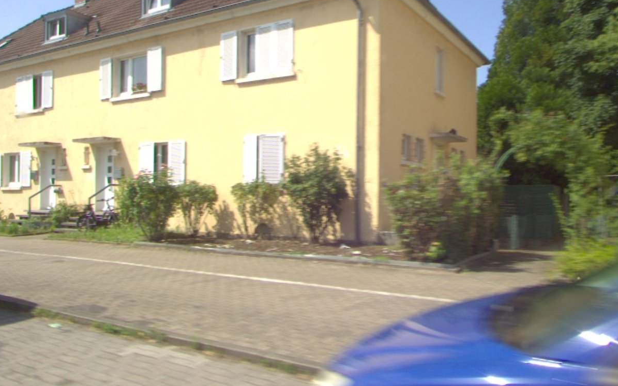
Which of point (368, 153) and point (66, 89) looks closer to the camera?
point (368, 153)

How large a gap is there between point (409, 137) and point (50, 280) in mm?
9040

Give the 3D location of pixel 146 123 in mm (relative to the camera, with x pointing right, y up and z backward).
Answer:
(-5200, 2160, -16545)

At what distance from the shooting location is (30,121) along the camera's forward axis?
66.6ft

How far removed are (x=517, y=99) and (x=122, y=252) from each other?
15.9 metres

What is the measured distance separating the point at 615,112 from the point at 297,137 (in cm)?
1159

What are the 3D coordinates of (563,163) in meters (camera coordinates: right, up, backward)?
(4.98, 0.57, -9.68)

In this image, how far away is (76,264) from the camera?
9579mm

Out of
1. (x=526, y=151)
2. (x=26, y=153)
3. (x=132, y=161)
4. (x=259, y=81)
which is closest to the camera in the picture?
(x=526, y=151)

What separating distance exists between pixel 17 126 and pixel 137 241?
11393 mm

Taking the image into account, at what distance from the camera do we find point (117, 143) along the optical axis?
17.3 m

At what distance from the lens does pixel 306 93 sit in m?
13.0

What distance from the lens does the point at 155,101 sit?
16.3 m

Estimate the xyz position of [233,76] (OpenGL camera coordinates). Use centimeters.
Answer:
(-211, 315, -1438)

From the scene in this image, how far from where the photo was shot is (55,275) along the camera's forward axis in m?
8.46

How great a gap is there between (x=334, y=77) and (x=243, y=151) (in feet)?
11.1

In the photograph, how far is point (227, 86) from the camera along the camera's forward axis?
14.6 m

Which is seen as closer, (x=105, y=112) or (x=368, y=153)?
(x=368, y=153)

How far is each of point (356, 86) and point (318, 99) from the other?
110 cm

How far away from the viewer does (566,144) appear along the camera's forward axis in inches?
378

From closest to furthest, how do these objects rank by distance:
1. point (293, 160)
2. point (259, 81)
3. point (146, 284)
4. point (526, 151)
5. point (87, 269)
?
point (146, 284) → point (87, 269) → point (526, 151) → point (293, 160) → point (259, 81)

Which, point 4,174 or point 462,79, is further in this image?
point 4,174

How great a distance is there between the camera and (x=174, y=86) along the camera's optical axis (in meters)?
15.8
